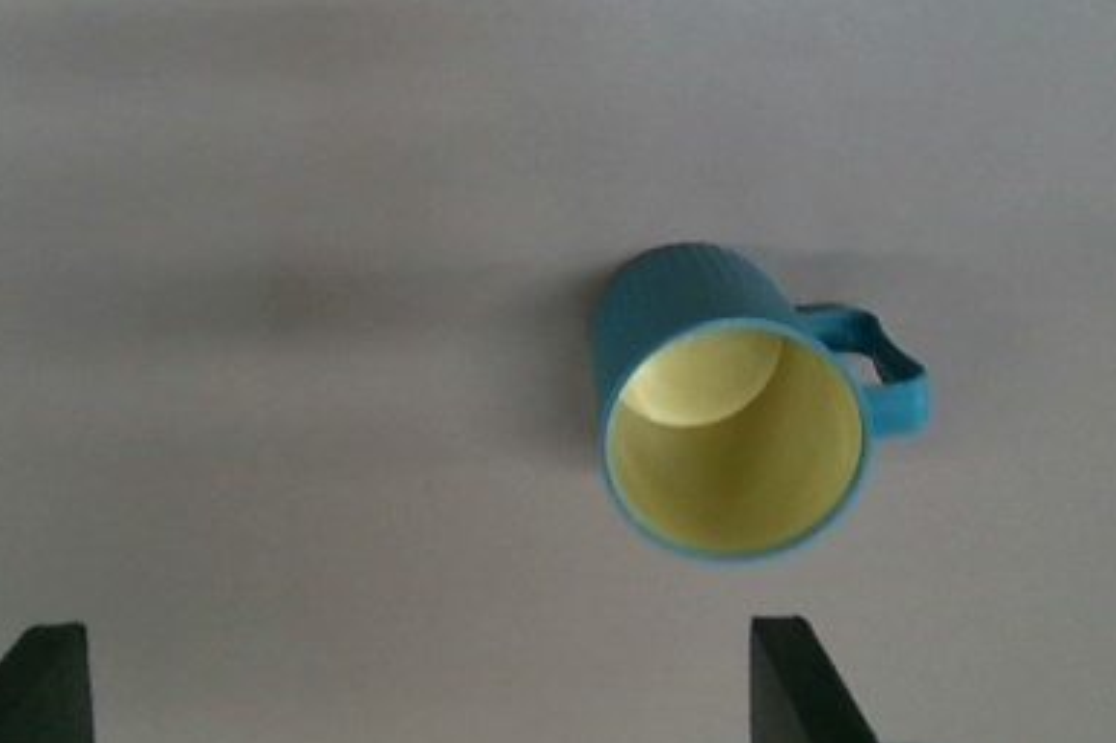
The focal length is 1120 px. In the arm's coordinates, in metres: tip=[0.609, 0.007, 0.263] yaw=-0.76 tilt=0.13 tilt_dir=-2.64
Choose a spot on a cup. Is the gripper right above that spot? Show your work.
Cup: pixel (741, 426)
Going straight down, the gripper lands at: (487, 221)
Error right in the image: about 0.096 m
Error up in the image: about -0.076 m
Image right, in the arm's axes = (cos(yaw), sin(yaw)) = (cos(-0.76), sin(-0.76)) = (0.725, -0.689)
Image up, in the arm's axes = (-sin(yaw), cos(yaw)) = (0.689, 0.725)
Move = error right * image right + error up * image up = 0.096 * (0.725, -0.689) + (-0.076) * (0.689, 0.725) = (0.017, -0.121) m
Goal = tip + move = (0.609, 0.007) + (0.017, -0.121) = (0.626, -0.114) m
Length of the move = sqrt(0.017^2 + (-0.121)^2) = 0.122 m
Lined up (within 0.02 m)? 0.122 >= 0.02, so no
